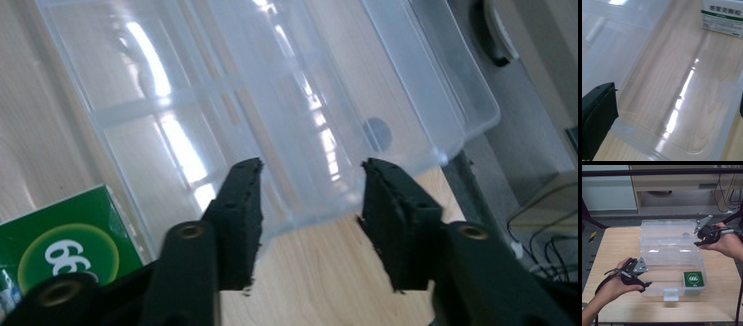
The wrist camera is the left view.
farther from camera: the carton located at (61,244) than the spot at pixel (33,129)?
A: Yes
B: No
B
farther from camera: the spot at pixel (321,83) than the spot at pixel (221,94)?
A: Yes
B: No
A
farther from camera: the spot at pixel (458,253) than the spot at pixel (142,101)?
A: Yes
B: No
B
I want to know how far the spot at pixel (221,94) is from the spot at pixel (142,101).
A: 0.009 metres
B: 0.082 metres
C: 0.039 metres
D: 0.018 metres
B
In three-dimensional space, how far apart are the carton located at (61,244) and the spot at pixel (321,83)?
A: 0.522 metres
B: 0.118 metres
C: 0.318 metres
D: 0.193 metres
C
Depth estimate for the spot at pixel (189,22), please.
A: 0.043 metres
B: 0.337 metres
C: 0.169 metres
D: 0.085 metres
B
